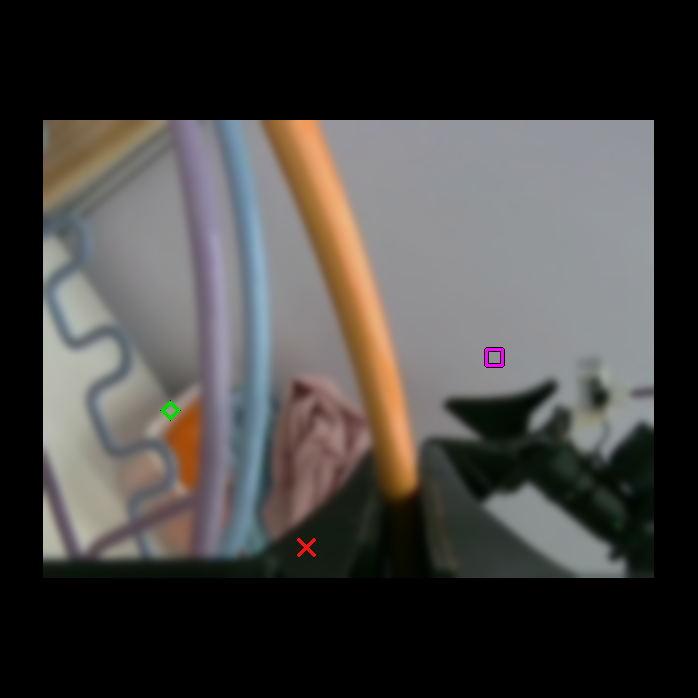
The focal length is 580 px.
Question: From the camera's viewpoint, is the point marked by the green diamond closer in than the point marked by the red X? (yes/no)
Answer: No

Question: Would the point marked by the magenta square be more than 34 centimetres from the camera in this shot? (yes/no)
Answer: Yes

